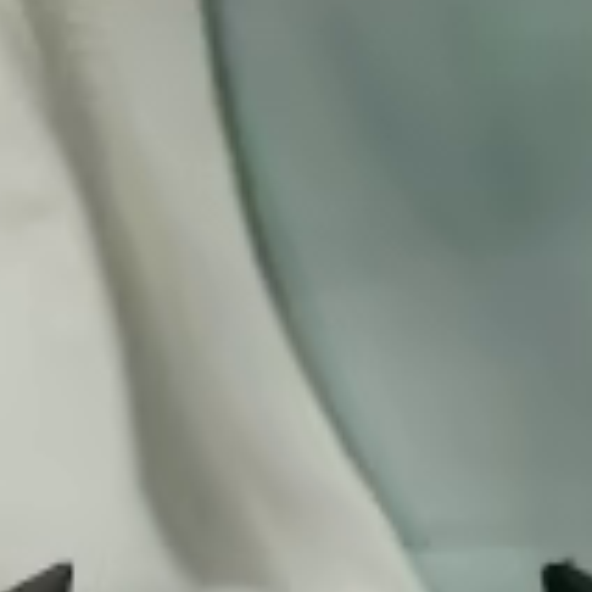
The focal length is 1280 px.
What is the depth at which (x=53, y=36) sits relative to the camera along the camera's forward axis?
24.3 cm

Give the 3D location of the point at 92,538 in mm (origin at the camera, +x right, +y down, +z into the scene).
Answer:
(-41, 49, 257)

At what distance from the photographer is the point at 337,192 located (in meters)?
0.22

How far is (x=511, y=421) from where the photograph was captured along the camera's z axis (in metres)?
0.20

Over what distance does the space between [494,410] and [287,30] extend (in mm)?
72

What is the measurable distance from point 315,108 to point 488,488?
6.9 centimetres

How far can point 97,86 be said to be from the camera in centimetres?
24.0

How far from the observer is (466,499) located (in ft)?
0.69

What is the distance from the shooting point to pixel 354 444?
226 millimetres

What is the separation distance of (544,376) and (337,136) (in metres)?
0.05

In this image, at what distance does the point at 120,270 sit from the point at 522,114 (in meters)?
0.09

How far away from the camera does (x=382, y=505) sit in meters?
0.22

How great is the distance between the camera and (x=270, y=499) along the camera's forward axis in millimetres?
235

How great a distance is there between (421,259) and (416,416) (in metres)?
0.03

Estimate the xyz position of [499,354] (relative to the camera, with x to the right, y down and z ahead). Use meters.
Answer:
(0.033, 0.009, 0.204)

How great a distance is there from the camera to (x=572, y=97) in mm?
188

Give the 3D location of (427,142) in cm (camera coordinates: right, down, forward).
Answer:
(2.1, -2.4, 20.4)
